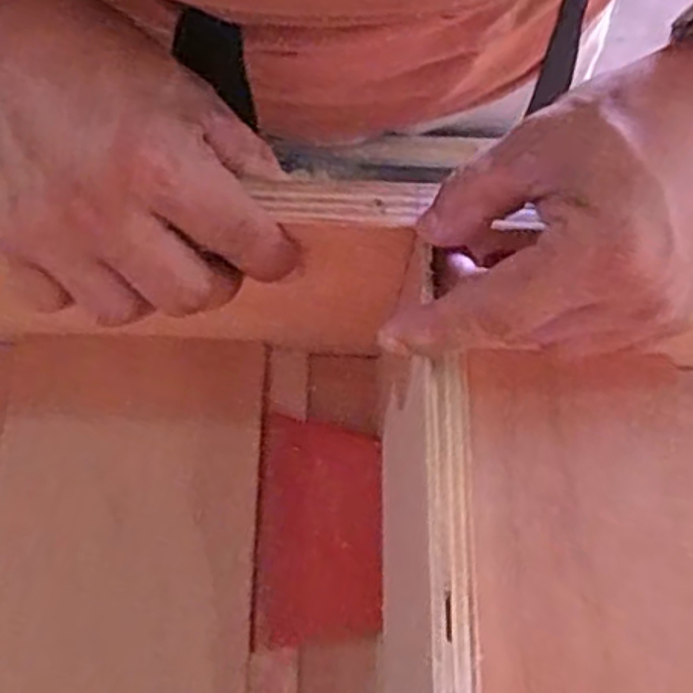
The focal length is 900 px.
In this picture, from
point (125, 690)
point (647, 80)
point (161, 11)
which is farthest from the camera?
point (125, 690)

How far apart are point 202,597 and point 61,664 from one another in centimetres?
6.8

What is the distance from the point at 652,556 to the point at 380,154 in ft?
0.890

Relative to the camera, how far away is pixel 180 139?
294 millimetres

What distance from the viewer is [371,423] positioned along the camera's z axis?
0.469m

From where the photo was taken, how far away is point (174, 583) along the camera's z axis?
424 mm

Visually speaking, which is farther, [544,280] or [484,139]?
[484,139]

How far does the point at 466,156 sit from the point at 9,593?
361 mm

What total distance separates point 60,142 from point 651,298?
0.197 meters

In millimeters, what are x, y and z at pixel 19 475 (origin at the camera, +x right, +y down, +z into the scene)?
(-159, 63, 432)

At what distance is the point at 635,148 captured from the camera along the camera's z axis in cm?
28.1

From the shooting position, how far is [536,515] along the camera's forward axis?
0.439 meters

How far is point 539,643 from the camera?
42.0cm

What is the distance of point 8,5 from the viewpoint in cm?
29.1

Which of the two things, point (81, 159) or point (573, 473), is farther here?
point (573, 473)

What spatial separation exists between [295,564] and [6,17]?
10.85 inches

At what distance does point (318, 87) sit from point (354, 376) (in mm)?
149

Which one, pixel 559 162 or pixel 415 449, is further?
pixel 415 449

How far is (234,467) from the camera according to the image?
440mm

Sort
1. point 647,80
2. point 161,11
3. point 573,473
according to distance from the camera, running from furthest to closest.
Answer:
point 573,473
point 161,11
point 647,80

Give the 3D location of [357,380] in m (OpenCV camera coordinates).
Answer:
(0.006, 0.018, 0.473)

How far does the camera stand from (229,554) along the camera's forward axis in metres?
0.428

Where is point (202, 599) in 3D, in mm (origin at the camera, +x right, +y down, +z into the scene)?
(-67, 117, 422)
